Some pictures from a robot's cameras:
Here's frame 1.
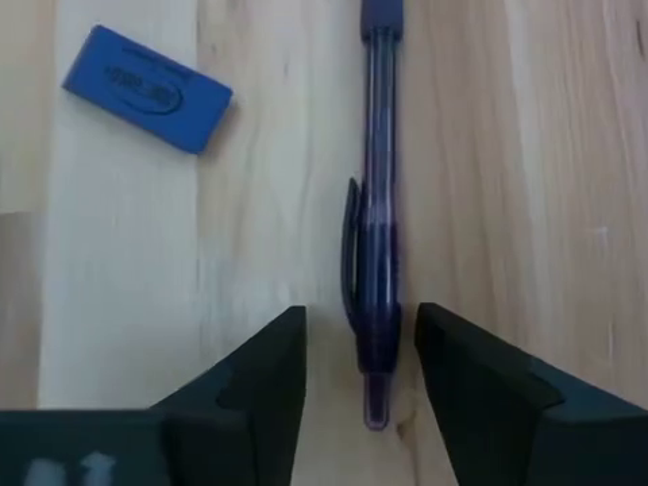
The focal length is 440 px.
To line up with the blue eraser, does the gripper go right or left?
Left.

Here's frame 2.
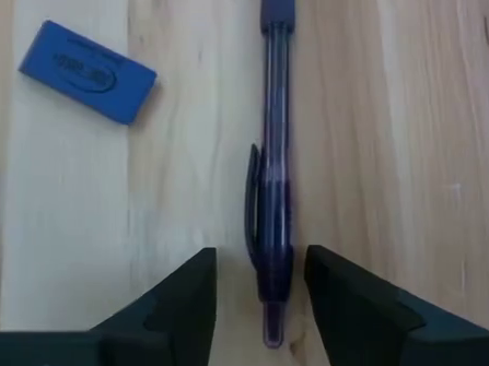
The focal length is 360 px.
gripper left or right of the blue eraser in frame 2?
Right.

